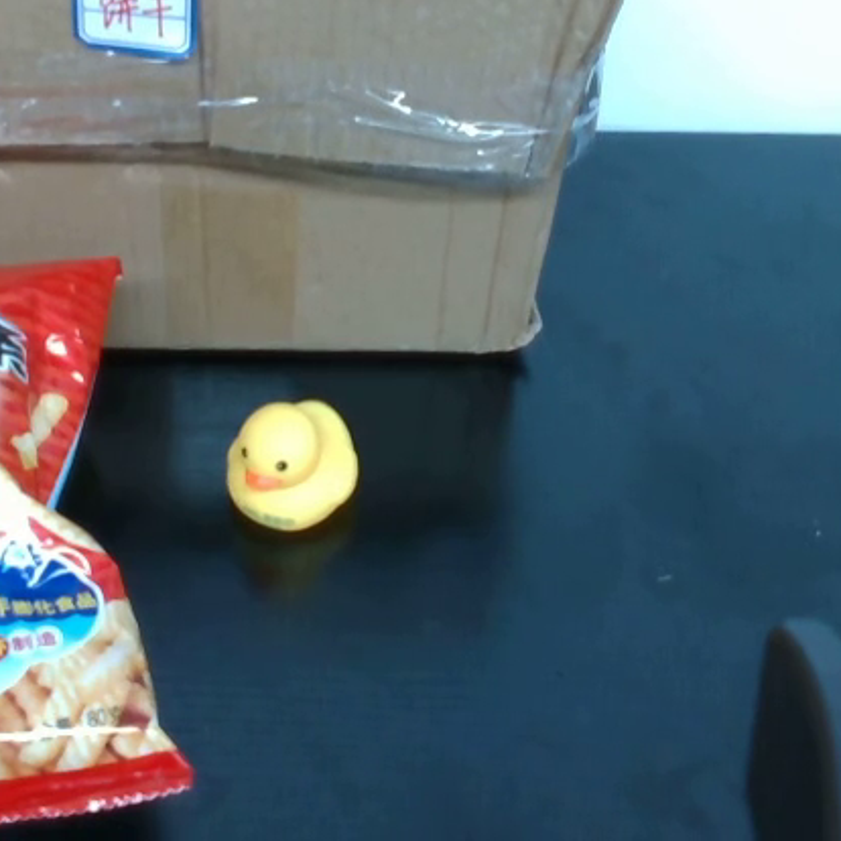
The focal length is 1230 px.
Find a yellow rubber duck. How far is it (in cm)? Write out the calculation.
Location: (293, 464)
Edges: (228, 466), (356, 466)
Size in the image = 356 - 228 = 128 px
Actual size ~ 4.5 cm
Distance = focal length * actual size / size in the image = 1230 * 4.5 / 128 = 43.2 cm
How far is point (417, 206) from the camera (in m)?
0.466
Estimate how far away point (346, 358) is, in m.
0.518
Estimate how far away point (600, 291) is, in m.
0.565
